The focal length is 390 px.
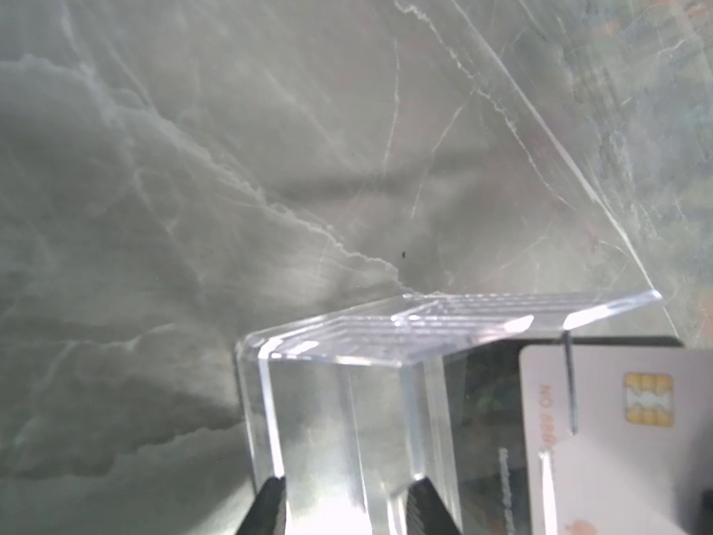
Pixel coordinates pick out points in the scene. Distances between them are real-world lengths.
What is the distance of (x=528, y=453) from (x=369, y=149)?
0.10 meters

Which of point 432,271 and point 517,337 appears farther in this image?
point 432,271

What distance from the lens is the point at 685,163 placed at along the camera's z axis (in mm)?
271

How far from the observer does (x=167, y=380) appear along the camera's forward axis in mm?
93

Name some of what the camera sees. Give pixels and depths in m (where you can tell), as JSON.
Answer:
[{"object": "dark credit card", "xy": [483, 408]}, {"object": "clear acrylic box", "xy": [357, 335]}, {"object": "white credit card", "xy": [660, 467], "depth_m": 0.087}]

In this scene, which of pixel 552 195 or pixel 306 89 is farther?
pixel 552 195

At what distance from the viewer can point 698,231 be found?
28.1 centimetres

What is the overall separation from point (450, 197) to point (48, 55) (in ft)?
0.39

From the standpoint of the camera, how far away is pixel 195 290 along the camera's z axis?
9.7 cm

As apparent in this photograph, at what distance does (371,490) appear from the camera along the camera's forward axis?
0.406ft

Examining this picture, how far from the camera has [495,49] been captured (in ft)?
0.53

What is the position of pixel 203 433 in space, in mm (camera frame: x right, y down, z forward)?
(-39, 39, 97)

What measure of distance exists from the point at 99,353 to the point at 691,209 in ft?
1.15

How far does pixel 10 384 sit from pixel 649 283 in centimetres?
29.4

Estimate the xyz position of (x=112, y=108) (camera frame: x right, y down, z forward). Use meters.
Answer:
(-0.056, -0.034, 0.089)

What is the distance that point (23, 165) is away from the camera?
80mm

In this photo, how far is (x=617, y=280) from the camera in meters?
0.21
